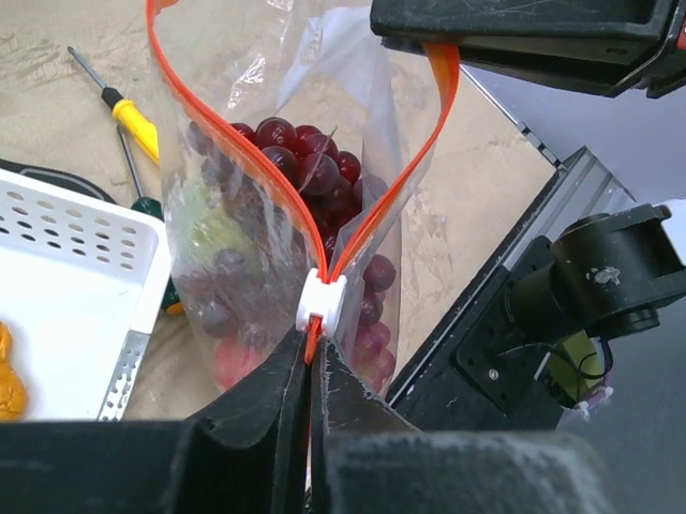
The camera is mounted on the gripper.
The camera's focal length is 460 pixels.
The depth of the spot at pixel 29,283 is 28.7 cm.
Comparing the spot at pixel 520,274 with the spot at pixel 610,306, the object at greater depth is the spot at pixel 520,274.
Of the spot at pixel 640,239 and the spot at pixel 666,165, the camera is closer to the spot at pixel 640,239.
The camera depth at the spot at pixel 10,255 is 28.9 cm.
In this image, the depth of the spot at pixel 238,432 is roughly 6.9 cm.
distance from the spot at pixel 29,283 to the spot at pixel 640,239 is roughly 40.7 cm
The segment joining the spot at pixel 238,432 and the spot at pixel 666,165 has a length of 66.5 cm.
